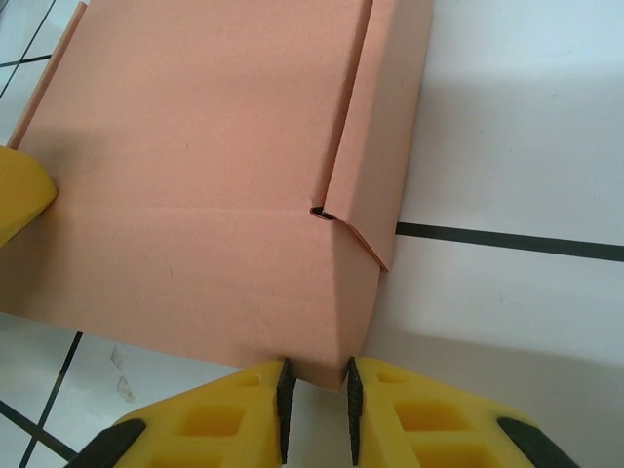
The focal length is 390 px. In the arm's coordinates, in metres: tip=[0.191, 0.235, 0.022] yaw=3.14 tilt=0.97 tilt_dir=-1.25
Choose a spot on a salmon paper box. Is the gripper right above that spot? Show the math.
Salmon paper box: at (221, 141)
Going straight down, the gripper lands at: (320, 380)
Offset right in the image ≈ -0.013 m
Offset up in the image ≈ 0.056 m
Image right, in the arm's axes = (cos(yaw), sin(yaw)) = (cos(3.14), sin(3.14)) = (-1.000, 0.002)
Image up, in the arm's axes = (-sin(yaw), cos(yaw)) = (-0.002, -1.000)
Move = offset right × image right + offset up × image up = -0.013 × (-1.000, 0.002) + 0.056 × (-0.002, -1.000) = (0.013, -0.056) m
New position = tip + move = (0.191, 0.235) + (0.013, -0.056) = (0.204, 0.179) m
Distance to move = √(0.013² + (-0.056)²) = 0.057 m
Lined up (within 0.02 m)? 0.057 ≥ 0.02, so no
